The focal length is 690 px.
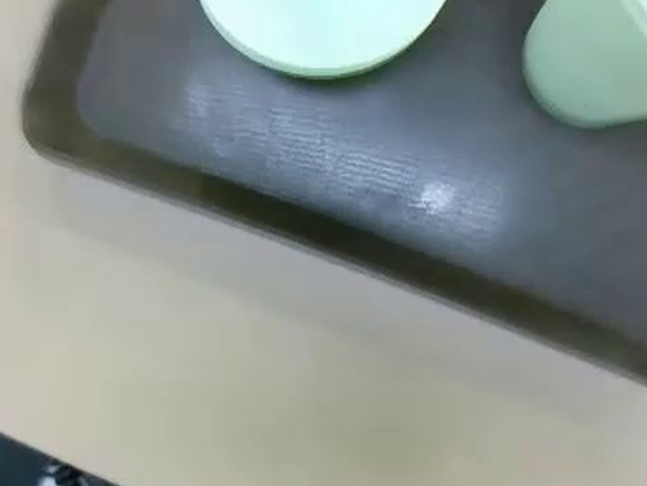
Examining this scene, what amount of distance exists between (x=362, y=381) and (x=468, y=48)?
0.178 m

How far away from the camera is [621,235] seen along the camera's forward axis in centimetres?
33.4

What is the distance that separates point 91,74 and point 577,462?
33.2 centimetres

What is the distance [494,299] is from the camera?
327mm

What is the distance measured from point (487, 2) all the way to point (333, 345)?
0.192 meters

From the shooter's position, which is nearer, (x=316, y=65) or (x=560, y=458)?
(x=316, y=65)

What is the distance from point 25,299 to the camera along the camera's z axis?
35.4cm

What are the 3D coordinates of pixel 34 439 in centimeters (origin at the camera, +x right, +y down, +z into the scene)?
(-16.7, 10.9, 35.9)

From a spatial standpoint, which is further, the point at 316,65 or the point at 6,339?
the point at 6,339

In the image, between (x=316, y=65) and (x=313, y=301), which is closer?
(x=316, y=65)

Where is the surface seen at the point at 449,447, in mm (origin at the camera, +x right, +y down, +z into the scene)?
(67, 107, 346)

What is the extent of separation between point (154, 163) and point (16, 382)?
15.0 cm

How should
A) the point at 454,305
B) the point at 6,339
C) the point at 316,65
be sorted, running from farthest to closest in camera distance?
the point at 6,339 > the point at 454,305 > the point at 316,65

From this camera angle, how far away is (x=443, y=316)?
34.2 centimetres

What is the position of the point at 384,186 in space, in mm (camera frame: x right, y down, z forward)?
(30, -28, 338)

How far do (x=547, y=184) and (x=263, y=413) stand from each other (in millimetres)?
188

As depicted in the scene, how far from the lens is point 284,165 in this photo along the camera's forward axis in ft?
1.113

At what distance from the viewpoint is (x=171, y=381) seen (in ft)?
1.156

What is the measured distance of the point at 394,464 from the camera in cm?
34.8

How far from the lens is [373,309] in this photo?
13.55 inches

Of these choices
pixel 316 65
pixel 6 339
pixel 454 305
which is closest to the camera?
pixel 316 65

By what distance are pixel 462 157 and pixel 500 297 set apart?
0.072 metres

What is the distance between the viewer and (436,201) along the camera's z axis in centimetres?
33.7
